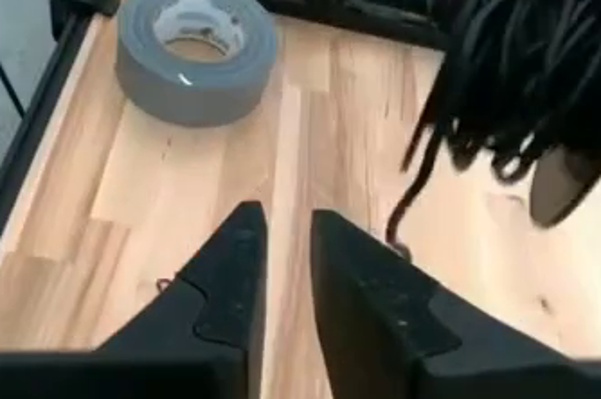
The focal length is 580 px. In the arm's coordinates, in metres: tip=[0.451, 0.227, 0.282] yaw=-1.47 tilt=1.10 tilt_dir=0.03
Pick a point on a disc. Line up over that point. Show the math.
Disc: at (574, 164)
Going straight down, the gripper lands: below the picture
Offset right in the picture ≈ 0.051 m
Offset up in the picture ≈ 0.009 m
Picture right, in the arm's axes = (cos(yaw), sin(yaw)) = (cos(-1.47), sin(-1.47)) = (0.101, -0.995)
Picture up, in the arm's axes = (-sin(yaw), cos(yaw)) = (0.995, 0.101)
Move = offset right · picture right + offset up · picture up = 0.051 · (0.101, -0.995) + 0.009 · (0.995, 0.101) = (0.014, -0.050) m
New position = tip + move = (0.451, 0.227) + (0.014, -0.050) = (0.465, 0.177) m
Distance to move = √(0.014² + (-0.050)²) = 0.052 m
Lined up before the move (within 0.02 m)? 0.052 ≥ 0.02, so no
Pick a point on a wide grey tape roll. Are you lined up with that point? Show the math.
Wide grey tape roll: at (193, 92)
Going straight down, the gripper lands: below the picture
Offset right in the picture ≈ -0.014 m
Offset up in the picture ≈ 0.265 m
Picture right, in the arm's axes = (cos(yaw), sin(yaw)) = (cos(-1.47), sin(-1.47)) = (0.101, -0.995)
Picture up, in the arm's axes = (-sin(yaw), cos(yaw)) = (0.995, 0.101)
Move = offset right · picture right + offset up · picture up = -0.014 · (0.101, -0.995) + 0.265 · (0.995, 0.101) = (0.262, 0.041) m
New position = tip + move = (0.451, 0.227) + (0.262, 0.041) = (0.713, 0.268) m
Distance to move = √(0.262² + 0.041²) = 0.265 m
Lined up (within 0.02 m)? 0.265 ≥ 0.02, so no
